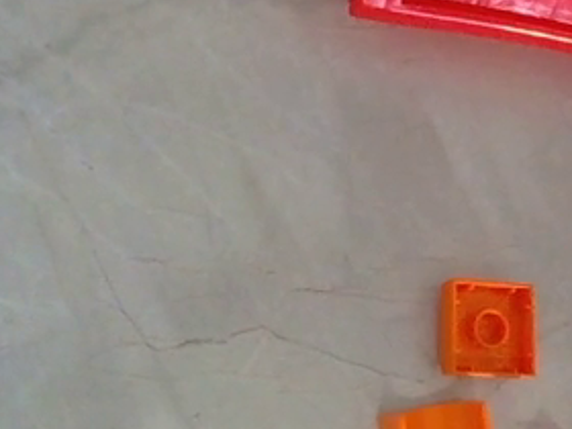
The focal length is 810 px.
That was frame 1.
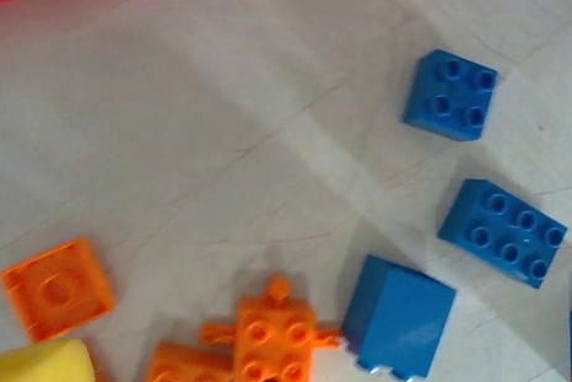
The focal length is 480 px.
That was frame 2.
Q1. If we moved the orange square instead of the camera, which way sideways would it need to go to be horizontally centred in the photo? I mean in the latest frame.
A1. right

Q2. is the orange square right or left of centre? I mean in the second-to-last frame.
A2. right

